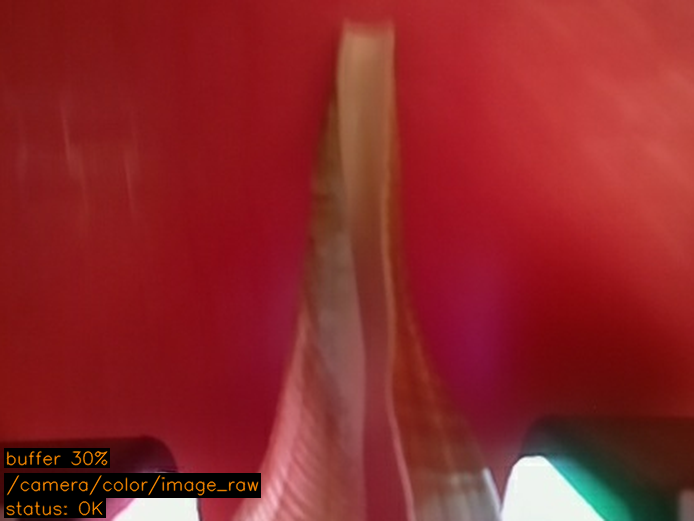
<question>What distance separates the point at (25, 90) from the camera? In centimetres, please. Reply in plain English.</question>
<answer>Measured from the camera, the point at (25, 90) is 10.2 cm away.</answer>
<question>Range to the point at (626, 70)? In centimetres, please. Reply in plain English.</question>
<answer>Along the camera's viewing axis, the point at (626, 70) is 9.8 cm out.</answer>
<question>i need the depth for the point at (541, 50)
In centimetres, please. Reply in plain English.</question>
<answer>The scene depth at the point at (541, 50) is 9.7 cm.</answer>
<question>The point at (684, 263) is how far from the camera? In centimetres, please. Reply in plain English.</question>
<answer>The point at (684, 263) appears at a camera distance of 10.5 cm.</answer>
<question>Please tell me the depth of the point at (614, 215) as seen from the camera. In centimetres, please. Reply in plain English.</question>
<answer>Seen from the camera, the point at (614, 215) lies at a depth of 10.3 cm.</answer>
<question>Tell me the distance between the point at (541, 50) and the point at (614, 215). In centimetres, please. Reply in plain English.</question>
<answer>As the crow flies, the point at (541, 50) to the point at (614, 215) is 3.3 cm.</answer>
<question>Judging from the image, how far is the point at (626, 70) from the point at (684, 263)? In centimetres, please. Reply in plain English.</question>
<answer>The actual distance between the point at (626, 70) and the point at (684, 263) is close to 3.8 cm.</answer>
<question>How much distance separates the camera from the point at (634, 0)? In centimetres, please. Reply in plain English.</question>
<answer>The point at (634, 0) appears at a camera distance of 9.6 cm.</answer>
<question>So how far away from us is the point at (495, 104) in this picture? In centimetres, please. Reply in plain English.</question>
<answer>The depth of the point at (495, 104) is 9.9 cm.</answer>
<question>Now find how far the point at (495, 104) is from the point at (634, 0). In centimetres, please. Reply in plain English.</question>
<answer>The 3D distance between the point at (634, 0) and the point at (495, 104) comes to 3.1 cm.</answer>
